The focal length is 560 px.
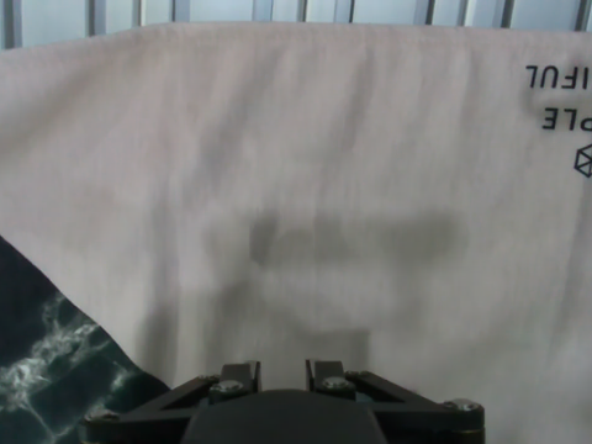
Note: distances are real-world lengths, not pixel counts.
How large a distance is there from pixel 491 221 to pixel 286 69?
136 mm

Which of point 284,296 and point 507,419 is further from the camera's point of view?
point 507,419

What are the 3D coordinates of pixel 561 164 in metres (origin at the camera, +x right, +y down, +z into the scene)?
(0.140, -0.030, 0.296)

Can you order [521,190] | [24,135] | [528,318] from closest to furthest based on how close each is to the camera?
[24,135], [521,190], [528,318]

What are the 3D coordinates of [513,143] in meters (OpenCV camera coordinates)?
(0.113, -0.041, 0.292)

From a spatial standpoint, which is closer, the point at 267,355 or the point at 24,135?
the point at 24,135

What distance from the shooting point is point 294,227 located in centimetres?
29.8

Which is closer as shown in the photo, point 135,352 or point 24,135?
point 24,135

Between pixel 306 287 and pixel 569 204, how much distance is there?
0.148 metres

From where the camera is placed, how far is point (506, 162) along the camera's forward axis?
29.4 cm

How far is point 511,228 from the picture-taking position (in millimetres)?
304

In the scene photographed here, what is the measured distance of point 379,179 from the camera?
29.4cm

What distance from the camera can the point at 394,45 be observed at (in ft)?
0.905

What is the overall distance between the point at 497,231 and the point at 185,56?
18.7cm

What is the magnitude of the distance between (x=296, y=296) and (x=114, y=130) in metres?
0.130

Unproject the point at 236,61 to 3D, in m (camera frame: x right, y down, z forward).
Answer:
(-0.029, -0.079, 0.273)

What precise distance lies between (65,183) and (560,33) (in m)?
0.260

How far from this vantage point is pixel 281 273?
0.998 feet

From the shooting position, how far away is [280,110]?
0.922ft

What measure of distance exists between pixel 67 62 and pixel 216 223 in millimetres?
104

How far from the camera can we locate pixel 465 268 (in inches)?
12.15

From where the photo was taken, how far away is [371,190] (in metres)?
0.295

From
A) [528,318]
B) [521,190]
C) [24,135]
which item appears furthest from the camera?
[528,318]
